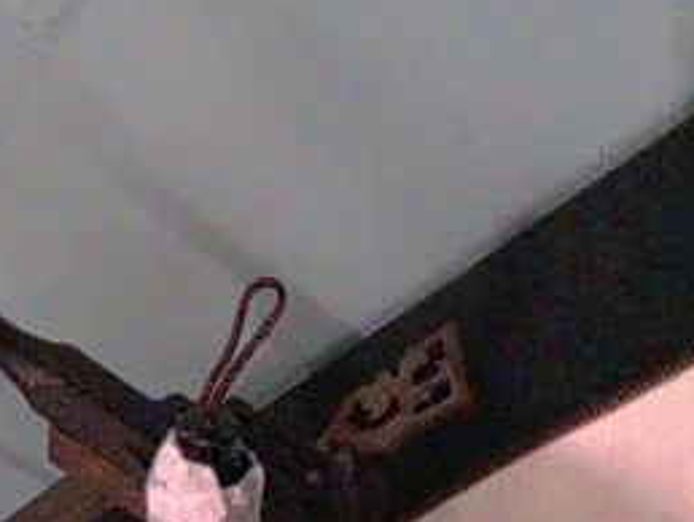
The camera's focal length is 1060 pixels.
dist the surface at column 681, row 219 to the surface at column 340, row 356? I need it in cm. ~13.7 centimetres.
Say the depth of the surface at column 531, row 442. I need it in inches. ~12.8 inches.
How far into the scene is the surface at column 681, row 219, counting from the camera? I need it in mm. ~344 millimetres.
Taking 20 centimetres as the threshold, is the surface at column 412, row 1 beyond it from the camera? Yes.
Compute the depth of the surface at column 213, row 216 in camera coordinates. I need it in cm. ~37.8 centimetres.
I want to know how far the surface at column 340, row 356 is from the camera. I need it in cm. ~42.1 centimetres.
